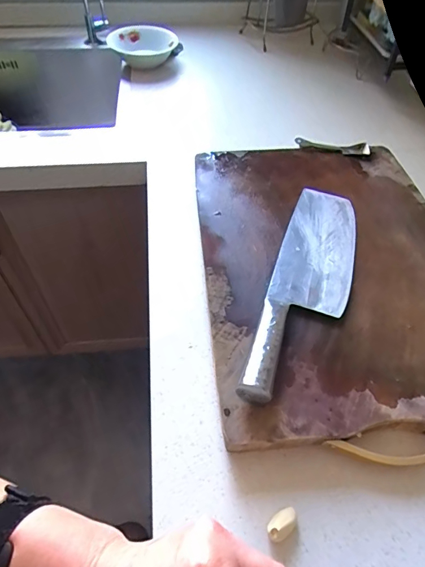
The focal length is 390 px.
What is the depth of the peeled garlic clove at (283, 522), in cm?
32.0
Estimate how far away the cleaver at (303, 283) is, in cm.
42.9
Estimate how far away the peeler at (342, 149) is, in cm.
60.4
